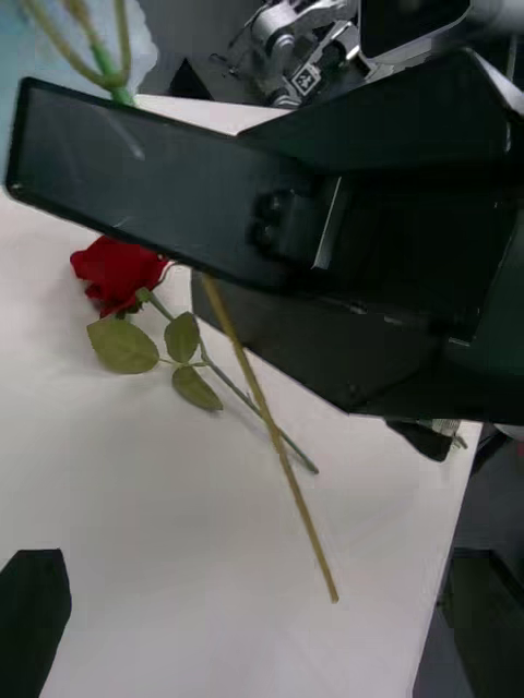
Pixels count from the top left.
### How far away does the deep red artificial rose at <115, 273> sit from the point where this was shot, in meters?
0.350

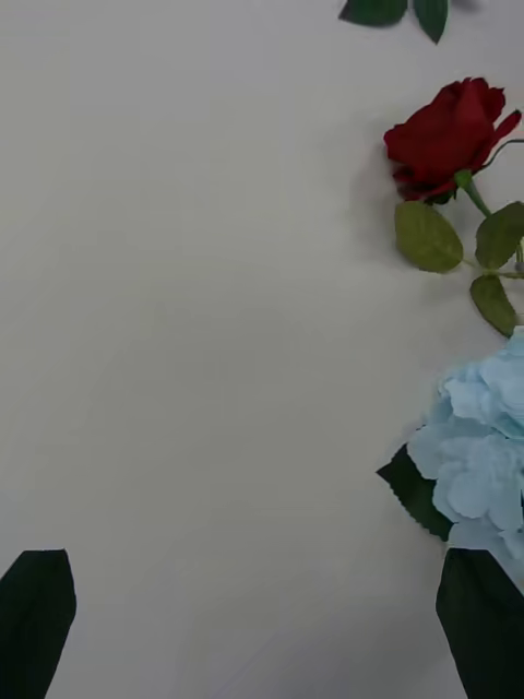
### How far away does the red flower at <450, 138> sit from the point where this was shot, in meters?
0.291

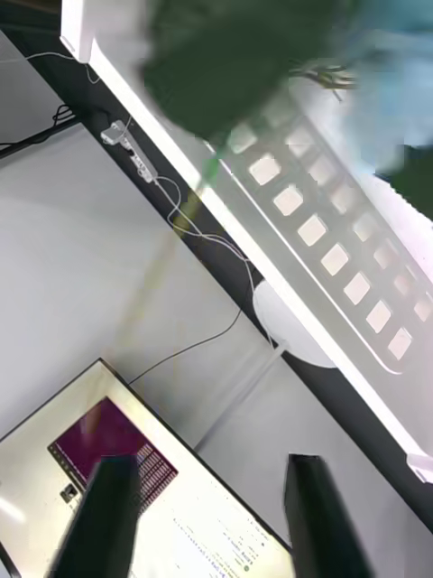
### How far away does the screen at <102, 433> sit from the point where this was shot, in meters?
1.358

